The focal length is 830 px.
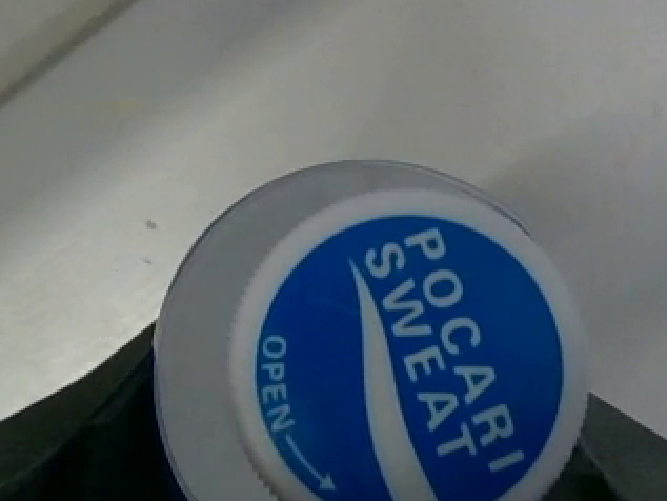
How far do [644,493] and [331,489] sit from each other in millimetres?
29

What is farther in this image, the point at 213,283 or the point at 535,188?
the point at 535,188

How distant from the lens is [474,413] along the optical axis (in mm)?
81

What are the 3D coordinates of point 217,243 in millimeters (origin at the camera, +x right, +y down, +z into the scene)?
(-15, -1, 110)

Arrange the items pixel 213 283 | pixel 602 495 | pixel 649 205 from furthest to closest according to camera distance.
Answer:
1. pixel 649 205
2. pixel 213 283
3. pixel 602 495

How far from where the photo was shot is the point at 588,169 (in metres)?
0.30

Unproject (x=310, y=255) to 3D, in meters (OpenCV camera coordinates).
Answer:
(-0.002, 0.001, 0.083)

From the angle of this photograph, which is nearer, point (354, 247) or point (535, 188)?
point (354, 247)

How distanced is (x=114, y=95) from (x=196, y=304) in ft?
0.73

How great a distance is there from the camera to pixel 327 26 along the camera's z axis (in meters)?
0.31

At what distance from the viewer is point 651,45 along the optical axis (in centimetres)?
30.1

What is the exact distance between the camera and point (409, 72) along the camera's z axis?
0.30m

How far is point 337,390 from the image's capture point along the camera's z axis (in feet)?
0.27

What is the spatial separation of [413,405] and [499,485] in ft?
0.04

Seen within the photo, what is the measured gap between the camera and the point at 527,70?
0.30m

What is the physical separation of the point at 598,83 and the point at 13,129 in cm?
21.8

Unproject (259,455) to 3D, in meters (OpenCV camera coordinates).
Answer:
(-0.007, 0.020, 0.081)

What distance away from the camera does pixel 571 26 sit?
30.3 cm

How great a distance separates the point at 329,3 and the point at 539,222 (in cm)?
11.3

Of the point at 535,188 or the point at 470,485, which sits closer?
the point at 470,485

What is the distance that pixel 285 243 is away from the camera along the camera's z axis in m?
0.08

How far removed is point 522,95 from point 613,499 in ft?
0.81

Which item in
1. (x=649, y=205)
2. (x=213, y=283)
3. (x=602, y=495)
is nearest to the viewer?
(x=602, y=495)
